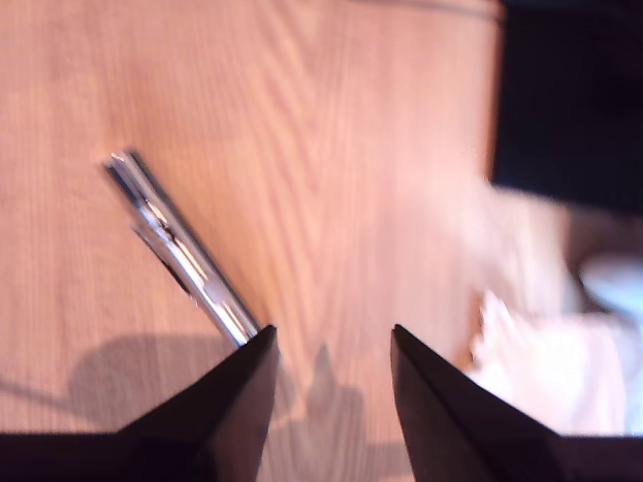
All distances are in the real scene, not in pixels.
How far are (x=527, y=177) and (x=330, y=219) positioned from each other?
155 mm

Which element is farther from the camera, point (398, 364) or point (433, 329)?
point (433, 329)

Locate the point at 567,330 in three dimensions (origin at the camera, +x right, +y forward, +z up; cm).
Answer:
(15.6, 29.8, -5.7)

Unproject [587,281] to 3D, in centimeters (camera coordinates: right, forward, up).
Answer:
(19.5, 34.3, -2.9)

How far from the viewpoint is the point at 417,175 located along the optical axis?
278 mm

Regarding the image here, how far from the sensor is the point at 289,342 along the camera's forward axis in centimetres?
23.9

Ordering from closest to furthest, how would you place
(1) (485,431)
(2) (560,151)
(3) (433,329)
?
(1) (485,431) < (3) (433,329) < (2) (560,151)

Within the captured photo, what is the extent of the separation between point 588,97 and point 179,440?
0.377 m

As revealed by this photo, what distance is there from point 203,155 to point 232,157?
0.54 inches

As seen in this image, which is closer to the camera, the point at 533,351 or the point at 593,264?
the point at 533,351

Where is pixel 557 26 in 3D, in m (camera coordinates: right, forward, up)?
(0.165, 0.328, 0.150)

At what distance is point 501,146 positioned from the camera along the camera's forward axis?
0.998 feet

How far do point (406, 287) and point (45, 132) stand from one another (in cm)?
19.4

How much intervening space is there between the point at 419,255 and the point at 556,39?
18.9 centimetres

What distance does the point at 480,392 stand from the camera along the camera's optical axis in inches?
3.63

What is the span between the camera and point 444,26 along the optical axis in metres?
0.286

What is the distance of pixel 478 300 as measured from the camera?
1.000ft

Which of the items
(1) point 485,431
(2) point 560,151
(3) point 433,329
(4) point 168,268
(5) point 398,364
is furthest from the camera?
(2) point 560,151

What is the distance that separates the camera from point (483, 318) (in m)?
0.300

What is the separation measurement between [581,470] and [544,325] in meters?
0.275

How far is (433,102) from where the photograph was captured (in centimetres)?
28.3

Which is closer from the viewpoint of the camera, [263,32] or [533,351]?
[263,32]

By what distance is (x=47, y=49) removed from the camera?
18.6 centimetres
